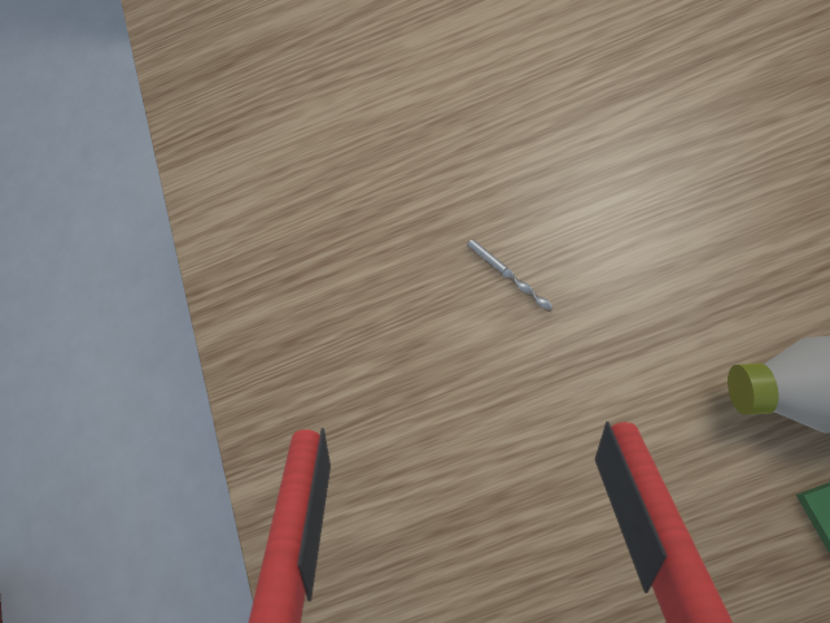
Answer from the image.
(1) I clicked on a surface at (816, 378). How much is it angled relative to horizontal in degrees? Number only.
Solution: 29
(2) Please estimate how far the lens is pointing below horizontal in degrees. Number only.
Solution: 72
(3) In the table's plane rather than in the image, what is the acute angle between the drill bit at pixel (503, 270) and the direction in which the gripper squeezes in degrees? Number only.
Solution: 46
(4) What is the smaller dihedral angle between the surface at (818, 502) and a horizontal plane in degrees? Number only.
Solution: 1
